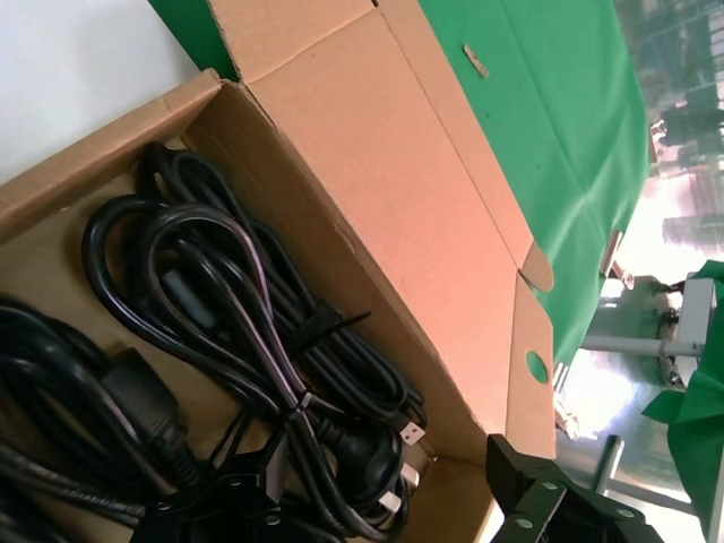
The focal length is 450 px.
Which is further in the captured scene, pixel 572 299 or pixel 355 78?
pixel 572 299

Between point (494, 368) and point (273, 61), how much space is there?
8.40 inches

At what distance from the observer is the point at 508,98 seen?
399 millimetres

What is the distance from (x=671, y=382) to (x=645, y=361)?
0.242 m

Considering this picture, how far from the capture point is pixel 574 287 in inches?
18.17

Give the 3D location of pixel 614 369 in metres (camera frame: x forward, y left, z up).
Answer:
(2.355, -1.341, -0.510)

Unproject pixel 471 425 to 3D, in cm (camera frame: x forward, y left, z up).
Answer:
(24.5, -5.9, -8.4)

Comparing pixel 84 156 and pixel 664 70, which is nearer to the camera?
pixel 84 156

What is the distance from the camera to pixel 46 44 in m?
0.167

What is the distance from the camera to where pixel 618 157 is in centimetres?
55.7

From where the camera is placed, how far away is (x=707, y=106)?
4186mm

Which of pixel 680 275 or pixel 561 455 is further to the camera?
pixel 680 275

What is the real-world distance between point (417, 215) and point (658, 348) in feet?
5.218

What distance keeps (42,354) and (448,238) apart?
0.211 metres

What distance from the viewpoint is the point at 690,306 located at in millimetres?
2365

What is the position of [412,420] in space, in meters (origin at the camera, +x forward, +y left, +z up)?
(0.231, -0.025, -0.076)

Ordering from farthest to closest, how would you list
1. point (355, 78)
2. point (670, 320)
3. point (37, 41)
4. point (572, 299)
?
point (670, 320)
point (572, 299)
point (355, 78)
point (37, 41)

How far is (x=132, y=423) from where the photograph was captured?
0.160 metres

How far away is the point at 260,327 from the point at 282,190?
5.9cm

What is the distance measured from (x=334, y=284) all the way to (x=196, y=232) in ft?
0.230

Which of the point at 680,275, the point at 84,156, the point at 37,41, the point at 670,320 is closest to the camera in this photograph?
the point at 84,156

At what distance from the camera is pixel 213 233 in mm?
173

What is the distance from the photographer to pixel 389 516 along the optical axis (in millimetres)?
215
